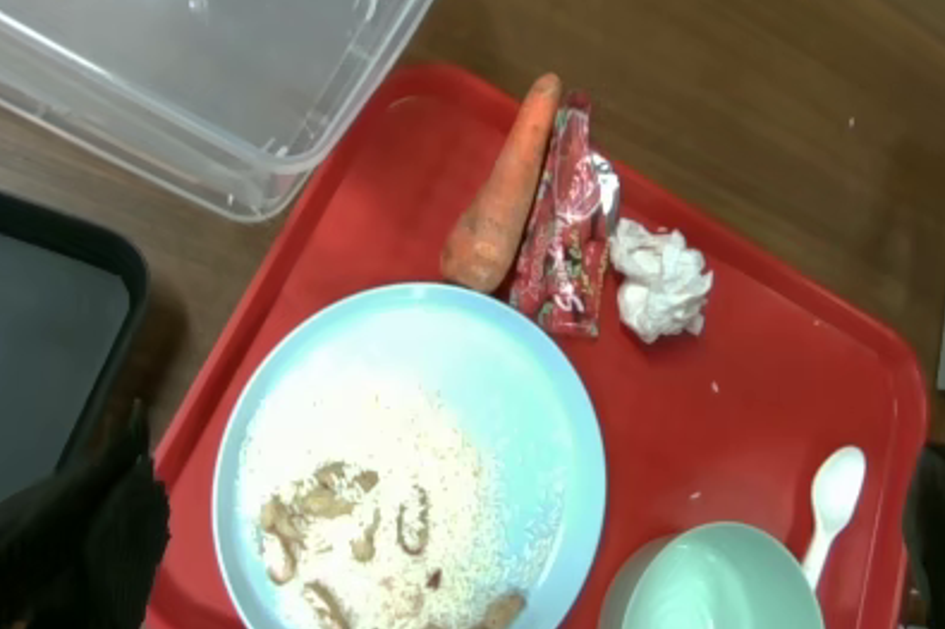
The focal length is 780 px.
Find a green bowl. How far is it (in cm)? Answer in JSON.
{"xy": [711, 582], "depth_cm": 41.4}
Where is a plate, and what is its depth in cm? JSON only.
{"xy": [434, 336], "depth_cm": 39.0}
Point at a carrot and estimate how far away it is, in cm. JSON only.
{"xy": [482, 242], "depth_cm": 38.5}
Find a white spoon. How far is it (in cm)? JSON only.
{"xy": [838, 479], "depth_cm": 46.3}
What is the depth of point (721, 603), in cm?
41.3
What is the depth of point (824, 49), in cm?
58.3
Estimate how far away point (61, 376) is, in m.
0.326
